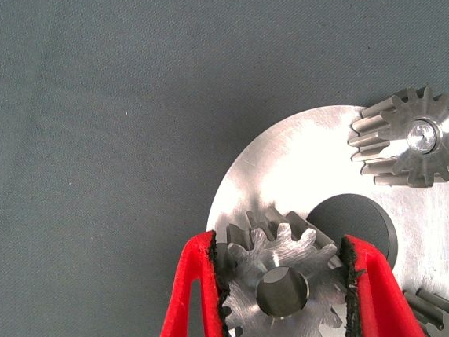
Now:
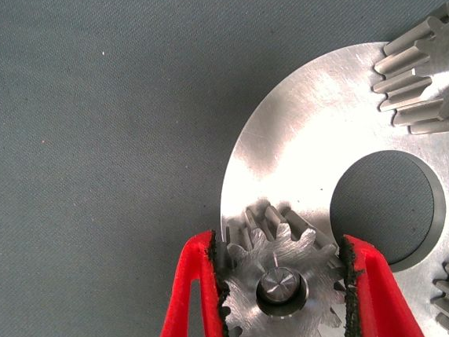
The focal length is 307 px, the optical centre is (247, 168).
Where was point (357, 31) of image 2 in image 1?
[338, 97]
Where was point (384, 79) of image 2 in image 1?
[358, 136]
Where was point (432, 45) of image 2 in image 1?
[393, 117]
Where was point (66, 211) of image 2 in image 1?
[86, 237]
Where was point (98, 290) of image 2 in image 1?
[107, 308]
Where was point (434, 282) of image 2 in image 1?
hidden
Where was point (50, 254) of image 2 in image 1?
[69, 274]
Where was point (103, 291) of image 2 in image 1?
[111, 309]
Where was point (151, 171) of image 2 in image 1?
[161, 206]
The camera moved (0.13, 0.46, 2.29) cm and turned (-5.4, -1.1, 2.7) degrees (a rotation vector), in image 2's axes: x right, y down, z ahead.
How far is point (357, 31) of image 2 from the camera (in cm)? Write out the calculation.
Match in image 1: (338, 97)
Lens distortion: small
Corrected for the turn = (338, 97) rotated by (5.4, 1.1, -2.7) degrees = (343, 61)
Shift in y = 61 - 31 = 30 px
Pixels from centre = 61 - 168 = -107 px
Depth = (focal length · move down - pixels from centre · move ahead) / shift = (307 · 0.46 - (-107) · 2.29) / 30 = (141.22 - (-245.03)) / 30 = 386.25 / 30 = 12.9 cm
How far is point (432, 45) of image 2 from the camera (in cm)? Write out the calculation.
Match in image 1: (393, 117)
Lens distortion: small
Corrected for the turn = (393, 117) rotated by (5.4, 1.1, -2.7) degrees = (400, 79)
Shift in y = 79 - 45 = 34 px
Pixels from centre = 79 - 168 = -89 px
Depth = (focal length · move down - pixels from centre · move ahead) / shift = (307 · 0.46 - (-89) · 2.29) / 34 = (141.22 - (-203.81)) / 34 = 345.03 / 34 = 10.1 cm
